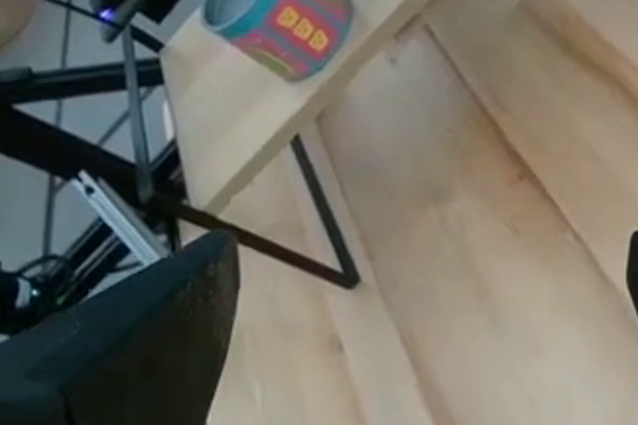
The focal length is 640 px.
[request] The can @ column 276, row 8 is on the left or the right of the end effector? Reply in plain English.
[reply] To reach the can @ column 276, row 8, the hand has to go left.
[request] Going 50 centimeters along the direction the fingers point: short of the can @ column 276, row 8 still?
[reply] no
